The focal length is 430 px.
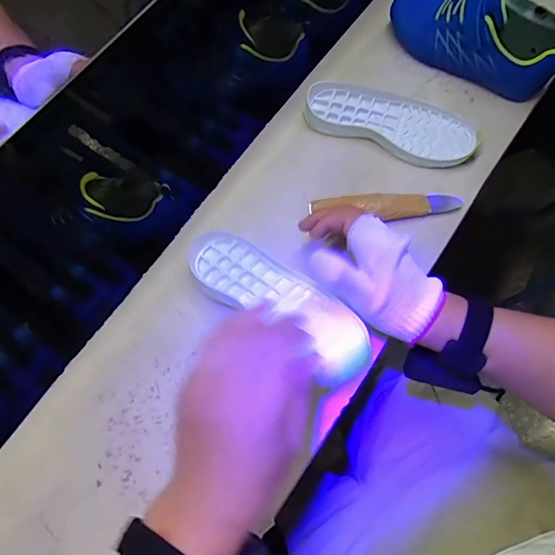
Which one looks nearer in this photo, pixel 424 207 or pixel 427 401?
pixel 424 207

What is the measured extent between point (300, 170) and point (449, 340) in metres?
0.262

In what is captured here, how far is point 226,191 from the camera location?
1.678ft

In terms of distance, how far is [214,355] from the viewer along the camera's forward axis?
0.990 feet

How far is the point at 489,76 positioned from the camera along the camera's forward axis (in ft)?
1.694

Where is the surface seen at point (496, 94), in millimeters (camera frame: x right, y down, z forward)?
(270, -226, 526)

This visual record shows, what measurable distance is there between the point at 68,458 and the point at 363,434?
37.4cm

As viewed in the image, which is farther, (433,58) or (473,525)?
(433,58)

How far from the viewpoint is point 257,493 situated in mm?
273

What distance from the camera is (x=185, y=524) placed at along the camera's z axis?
0.259m

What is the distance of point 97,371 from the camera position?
443mm

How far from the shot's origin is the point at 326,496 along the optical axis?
55.4cm

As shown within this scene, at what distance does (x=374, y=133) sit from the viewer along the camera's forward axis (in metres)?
0.509

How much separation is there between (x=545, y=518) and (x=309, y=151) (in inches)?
18.93

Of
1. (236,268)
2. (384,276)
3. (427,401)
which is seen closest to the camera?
(384,276)

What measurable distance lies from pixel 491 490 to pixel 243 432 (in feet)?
1.153

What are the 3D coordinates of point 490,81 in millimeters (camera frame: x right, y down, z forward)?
(259, -238, 520)

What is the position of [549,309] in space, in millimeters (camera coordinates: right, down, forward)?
(715, 85, 1121)

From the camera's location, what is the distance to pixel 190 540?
25.4 centimetres

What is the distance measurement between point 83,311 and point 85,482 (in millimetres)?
203

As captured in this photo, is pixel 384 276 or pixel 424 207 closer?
pixel 384 276

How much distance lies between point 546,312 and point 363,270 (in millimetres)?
990

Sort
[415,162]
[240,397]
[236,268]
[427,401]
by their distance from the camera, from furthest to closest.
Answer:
[427,401] → [415,162] → [236,268] → [240,397]
